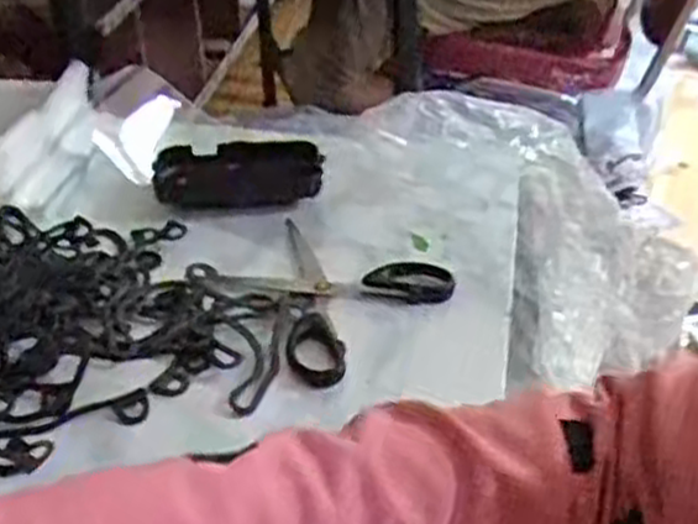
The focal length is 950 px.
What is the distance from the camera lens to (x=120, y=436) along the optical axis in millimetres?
464

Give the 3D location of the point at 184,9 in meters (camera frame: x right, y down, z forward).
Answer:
(-0.377, -0.580, 2.181)

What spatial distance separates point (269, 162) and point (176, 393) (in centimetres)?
20.3

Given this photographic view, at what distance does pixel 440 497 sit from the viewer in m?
0.27

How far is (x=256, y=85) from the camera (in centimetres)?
234.9

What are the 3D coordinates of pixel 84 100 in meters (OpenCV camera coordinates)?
(-0.187, -0.114, 0.672)

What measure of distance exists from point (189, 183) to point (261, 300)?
0.14 m

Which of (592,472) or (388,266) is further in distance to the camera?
(388,266)

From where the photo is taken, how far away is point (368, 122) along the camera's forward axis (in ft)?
2.37

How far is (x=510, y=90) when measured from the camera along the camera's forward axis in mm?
1601

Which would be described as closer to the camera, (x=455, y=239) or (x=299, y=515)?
(x=299, y=515)

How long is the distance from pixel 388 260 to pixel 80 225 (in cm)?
18.2

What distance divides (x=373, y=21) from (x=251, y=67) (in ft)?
2.91

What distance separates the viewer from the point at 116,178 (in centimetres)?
63.6

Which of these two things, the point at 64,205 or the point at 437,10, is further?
the point at 437,10

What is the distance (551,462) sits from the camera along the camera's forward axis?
0.29 meters

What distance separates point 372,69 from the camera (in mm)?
1659

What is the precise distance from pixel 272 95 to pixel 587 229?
1.63m

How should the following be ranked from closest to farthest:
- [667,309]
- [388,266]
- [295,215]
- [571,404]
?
1. [571,404]
2. [388,266]
3. [295,215]
4. [667,309]

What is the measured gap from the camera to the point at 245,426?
46.6 cm

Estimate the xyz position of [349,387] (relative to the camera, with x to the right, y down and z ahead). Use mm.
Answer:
(0, 65, 491)

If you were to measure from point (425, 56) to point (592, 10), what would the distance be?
0.961ft

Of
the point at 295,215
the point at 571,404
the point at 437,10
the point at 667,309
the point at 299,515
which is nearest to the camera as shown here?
the point at 299,515
